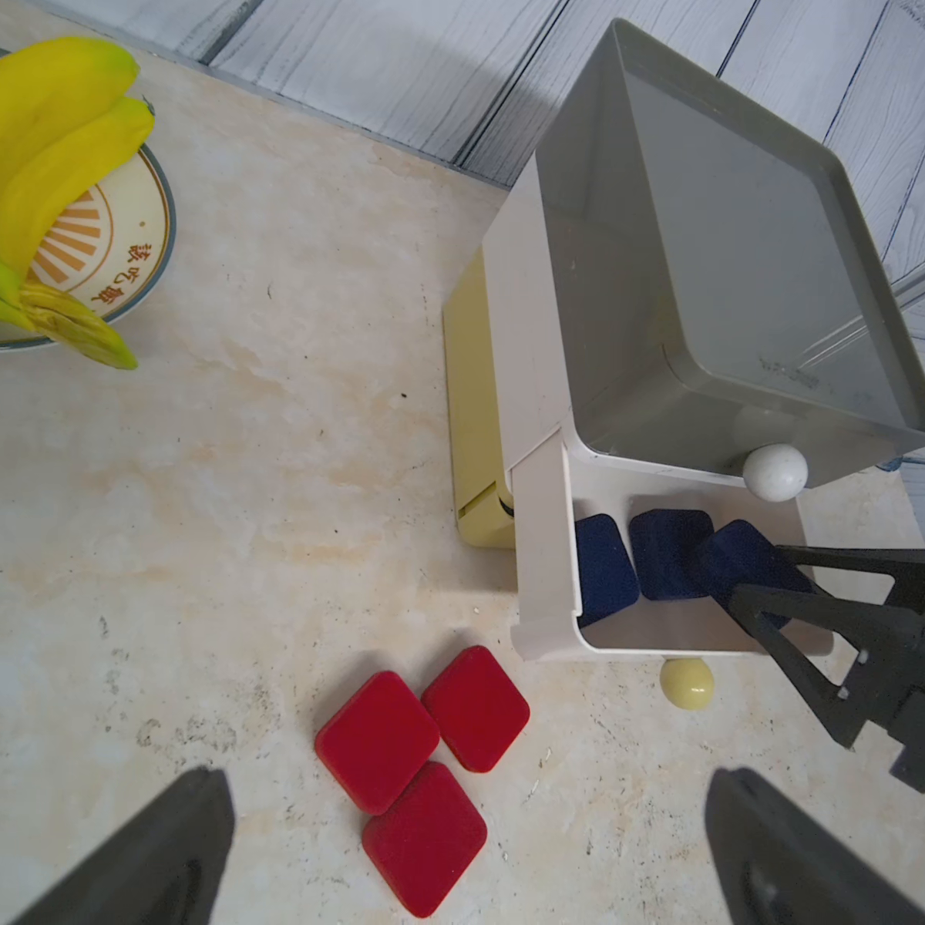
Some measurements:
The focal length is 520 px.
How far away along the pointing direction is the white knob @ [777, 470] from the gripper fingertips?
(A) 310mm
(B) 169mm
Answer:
B
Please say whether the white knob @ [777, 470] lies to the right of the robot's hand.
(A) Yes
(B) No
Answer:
A
